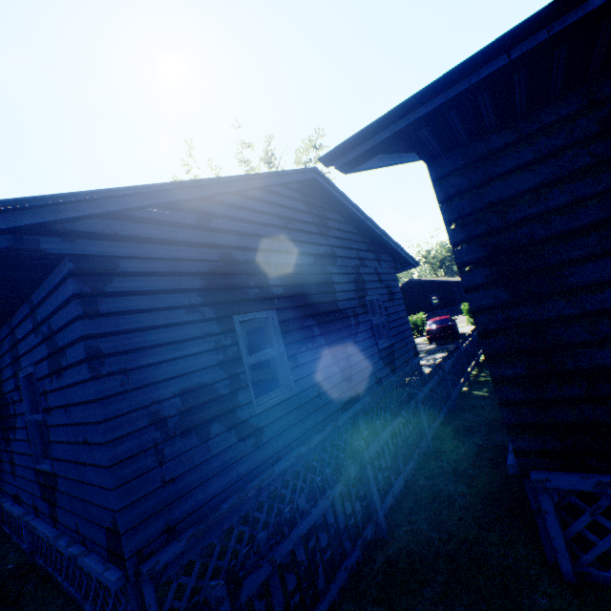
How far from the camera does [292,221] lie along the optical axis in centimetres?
705

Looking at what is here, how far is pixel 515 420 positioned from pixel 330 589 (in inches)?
105

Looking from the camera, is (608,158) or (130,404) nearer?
(608,158)

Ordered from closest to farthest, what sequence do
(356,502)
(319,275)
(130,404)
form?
(130,404), (356,502), (319,275)

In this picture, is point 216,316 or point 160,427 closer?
point 160,427

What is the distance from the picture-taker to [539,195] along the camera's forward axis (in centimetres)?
288

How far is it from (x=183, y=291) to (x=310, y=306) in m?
3.01

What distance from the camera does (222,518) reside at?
412 cm

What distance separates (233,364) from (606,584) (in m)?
4.72

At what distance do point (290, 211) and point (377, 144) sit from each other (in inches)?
186

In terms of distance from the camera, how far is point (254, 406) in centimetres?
486

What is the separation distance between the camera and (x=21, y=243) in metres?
3.11

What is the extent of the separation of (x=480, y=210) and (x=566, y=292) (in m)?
1.11

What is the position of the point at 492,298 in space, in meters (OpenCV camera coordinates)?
(1.94, -0.07, 3.18)

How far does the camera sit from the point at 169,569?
3.49 metres

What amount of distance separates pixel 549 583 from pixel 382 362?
231 inches

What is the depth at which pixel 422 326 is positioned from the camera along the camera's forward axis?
27.5 meters

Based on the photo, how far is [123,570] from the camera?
319cm

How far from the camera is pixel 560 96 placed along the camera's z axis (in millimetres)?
2740

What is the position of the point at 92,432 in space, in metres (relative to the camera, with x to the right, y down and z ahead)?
(-2.36, 1.41, 3.38)

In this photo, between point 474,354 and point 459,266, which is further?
point 474,354

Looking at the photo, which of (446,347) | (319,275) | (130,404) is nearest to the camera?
(130,404)

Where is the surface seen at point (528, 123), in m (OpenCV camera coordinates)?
(2.11, -1.72, 2.89)
